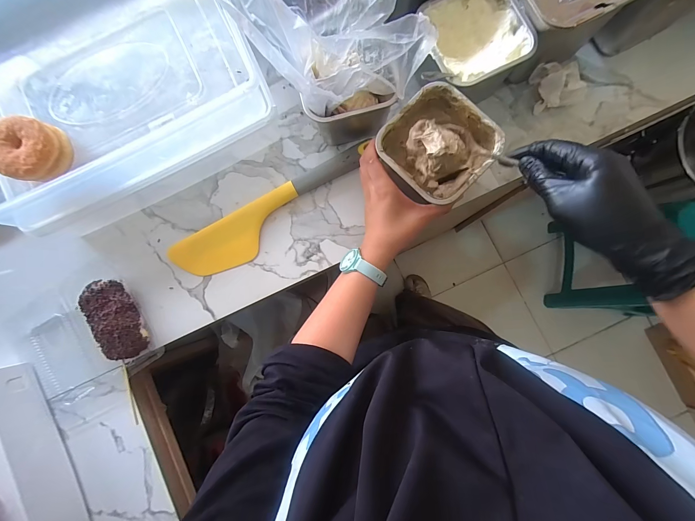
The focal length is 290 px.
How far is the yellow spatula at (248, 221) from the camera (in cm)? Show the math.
Edges: (167, 258), (365, 148)
Real size: about 31.9 cm
Apparent size = sqrt((365 - 167)^2 + (258 - 148)^2) = 227 px
Depth = focal length * real size / apparent size = 290 * 31.9 / 227 = 40.8 cm
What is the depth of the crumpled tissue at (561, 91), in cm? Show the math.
Edges: (533, 106), (586, 91)
Real size: about 7.5 cm
Apparent size = sqrt((586 - 533)^2 + (106 - 91)^2) = 55 px
Depth = focal length * real size / apparent size = 290 * 7.5 / 55 = 39.5 cm
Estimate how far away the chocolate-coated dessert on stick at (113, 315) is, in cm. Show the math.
Edges: (95, 281), (133, 358)
Real size: about 11.9 cm
Apparent size = sqrt((133 - 95)^2 + (358 - 281)^2) = 86 px
Depth = focal length * real size / apparent size = 290 * 11.9 / 86 = 40.1 cm
